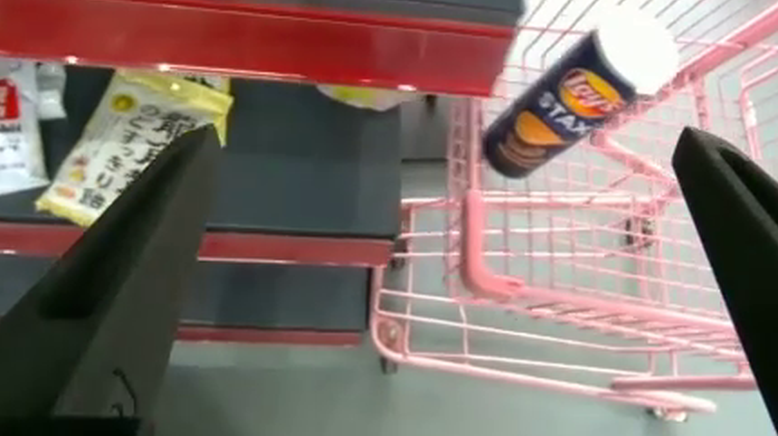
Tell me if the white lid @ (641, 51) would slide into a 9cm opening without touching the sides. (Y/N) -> Y
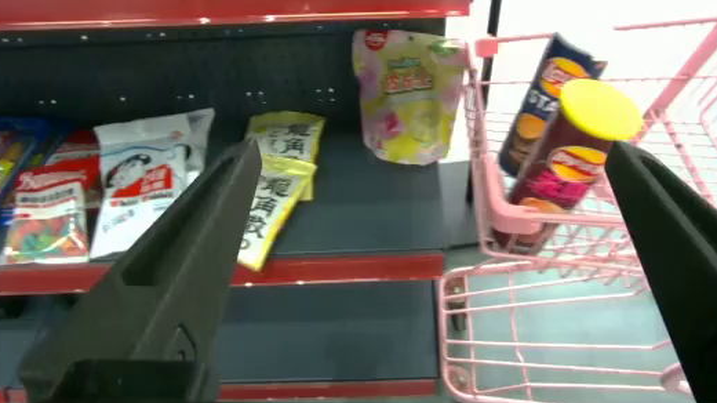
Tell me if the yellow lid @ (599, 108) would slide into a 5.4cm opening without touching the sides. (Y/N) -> N
